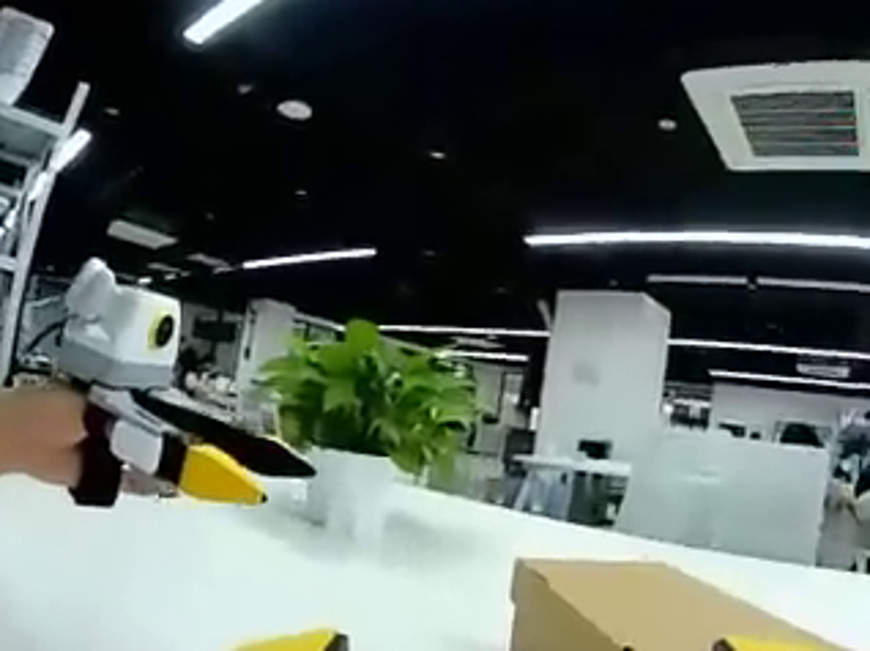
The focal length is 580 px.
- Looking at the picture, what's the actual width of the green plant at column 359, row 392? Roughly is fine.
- 7 in
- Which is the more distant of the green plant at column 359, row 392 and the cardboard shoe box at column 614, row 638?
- the green plant
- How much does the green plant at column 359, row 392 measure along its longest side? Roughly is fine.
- 14 in
